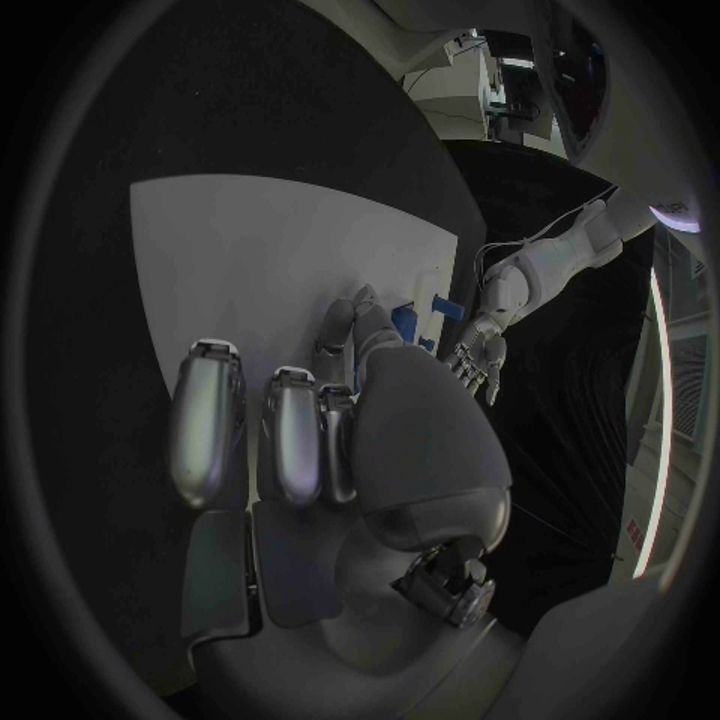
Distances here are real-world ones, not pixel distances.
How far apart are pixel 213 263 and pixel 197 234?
15mm

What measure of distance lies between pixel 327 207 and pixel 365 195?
41 millimetres

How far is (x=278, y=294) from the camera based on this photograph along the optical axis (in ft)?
0.384

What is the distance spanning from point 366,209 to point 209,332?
13.7cm

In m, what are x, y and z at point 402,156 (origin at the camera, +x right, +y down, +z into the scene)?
(0.048, -0.164, 0.163)

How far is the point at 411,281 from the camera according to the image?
23.8 cm

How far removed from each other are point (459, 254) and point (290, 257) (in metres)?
0.403

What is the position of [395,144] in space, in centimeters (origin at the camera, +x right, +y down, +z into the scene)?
(3.9, -16.4, 15.0)

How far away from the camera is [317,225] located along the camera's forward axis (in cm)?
12.2

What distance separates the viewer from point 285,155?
0.294 ft

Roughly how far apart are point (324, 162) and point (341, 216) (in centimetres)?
3.4

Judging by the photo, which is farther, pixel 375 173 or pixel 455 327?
pixel 455 327

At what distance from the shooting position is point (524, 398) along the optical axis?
69.2 centimetres

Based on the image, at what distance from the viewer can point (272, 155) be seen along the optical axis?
84mm

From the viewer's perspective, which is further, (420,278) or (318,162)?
(420,278)

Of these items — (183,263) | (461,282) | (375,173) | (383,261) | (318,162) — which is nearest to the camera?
(183,263)

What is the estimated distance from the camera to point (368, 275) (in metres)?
0.175

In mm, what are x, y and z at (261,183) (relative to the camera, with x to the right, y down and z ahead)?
(-50, -75, 86)

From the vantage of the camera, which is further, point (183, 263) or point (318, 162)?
point (318, 162)

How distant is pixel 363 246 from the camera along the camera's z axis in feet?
0.524

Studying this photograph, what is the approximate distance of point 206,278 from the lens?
0.081m

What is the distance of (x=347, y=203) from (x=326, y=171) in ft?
0.086

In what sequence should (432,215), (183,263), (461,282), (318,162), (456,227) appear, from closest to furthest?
(183,263)
(318,162)
(432,215)
(456,227)
(461,282)
